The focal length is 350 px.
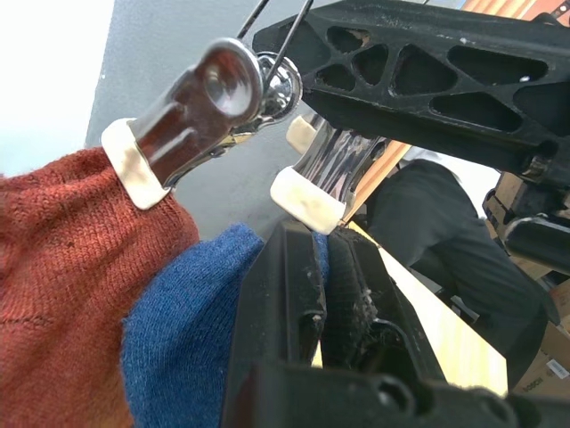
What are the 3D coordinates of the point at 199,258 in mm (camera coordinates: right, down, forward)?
(-22, 12, 93)

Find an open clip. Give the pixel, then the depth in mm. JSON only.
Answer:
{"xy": [312, 183], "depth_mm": 91}

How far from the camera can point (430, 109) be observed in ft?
0.237

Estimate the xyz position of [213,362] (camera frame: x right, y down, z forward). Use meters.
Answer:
(-0.016, 0.034, 0.080)

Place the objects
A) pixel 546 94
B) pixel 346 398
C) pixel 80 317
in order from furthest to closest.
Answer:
pixel 80 317 > pixel 546 94 > pixel 346 398

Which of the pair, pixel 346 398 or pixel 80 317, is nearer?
pixel 346 398

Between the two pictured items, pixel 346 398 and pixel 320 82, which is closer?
pixel 346 398

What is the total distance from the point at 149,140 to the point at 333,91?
47 mm

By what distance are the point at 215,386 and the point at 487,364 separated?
56.1cm

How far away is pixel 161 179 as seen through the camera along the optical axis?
9.4 cm

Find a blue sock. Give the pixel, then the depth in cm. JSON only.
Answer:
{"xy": [191, 330], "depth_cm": 8.3}

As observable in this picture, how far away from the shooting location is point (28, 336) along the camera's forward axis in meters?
0.087

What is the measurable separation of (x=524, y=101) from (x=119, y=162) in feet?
0.304

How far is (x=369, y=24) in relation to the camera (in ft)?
0.243

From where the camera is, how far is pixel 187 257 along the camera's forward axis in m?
0.094

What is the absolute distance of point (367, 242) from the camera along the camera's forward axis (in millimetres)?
85

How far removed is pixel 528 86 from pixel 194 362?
91mm

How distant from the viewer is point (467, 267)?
0.899 metres

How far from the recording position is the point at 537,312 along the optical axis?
2.932 feet
